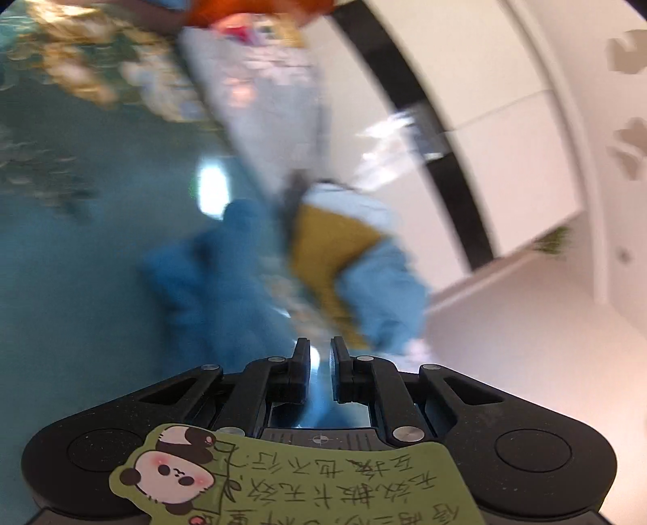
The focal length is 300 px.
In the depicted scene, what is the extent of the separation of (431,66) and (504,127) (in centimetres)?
64.4

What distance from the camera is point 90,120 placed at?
0.689 ft

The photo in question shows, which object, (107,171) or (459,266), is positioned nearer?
(107,171)

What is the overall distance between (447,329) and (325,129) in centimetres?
270.5

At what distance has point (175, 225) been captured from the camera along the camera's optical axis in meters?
0.292

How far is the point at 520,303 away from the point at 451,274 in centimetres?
152.4

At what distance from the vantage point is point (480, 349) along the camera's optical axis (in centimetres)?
275.9

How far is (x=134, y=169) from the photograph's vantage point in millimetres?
258

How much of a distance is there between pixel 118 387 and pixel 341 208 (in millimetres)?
507

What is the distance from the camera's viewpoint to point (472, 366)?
265.5 cm

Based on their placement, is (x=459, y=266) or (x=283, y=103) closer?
(x=283, y=103)

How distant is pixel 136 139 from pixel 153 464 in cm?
35.5

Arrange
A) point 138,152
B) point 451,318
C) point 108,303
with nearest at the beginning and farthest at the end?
point 108,303 → point 138,152 → point 451,318

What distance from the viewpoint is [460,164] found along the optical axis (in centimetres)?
174.9

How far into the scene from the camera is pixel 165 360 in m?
0.201

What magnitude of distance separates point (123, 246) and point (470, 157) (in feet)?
6.730

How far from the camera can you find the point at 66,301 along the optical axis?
13.9 cm

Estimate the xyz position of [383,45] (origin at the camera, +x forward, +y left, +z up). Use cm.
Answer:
(143.1, -38.7, 142.2)

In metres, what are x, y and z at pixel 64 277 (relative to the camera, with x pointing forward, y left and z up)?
(0.143, 0.165, -0.001)

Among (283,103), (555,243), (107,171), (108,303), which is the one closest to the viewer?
(108,303)

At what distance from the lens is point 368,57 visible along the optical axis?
4.842 ft

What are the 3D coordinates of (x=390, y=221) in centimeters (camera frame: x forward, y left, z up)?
(65.1, -15.5, 12.1)

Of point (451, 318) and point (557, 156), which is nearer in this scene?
point (557, 156)
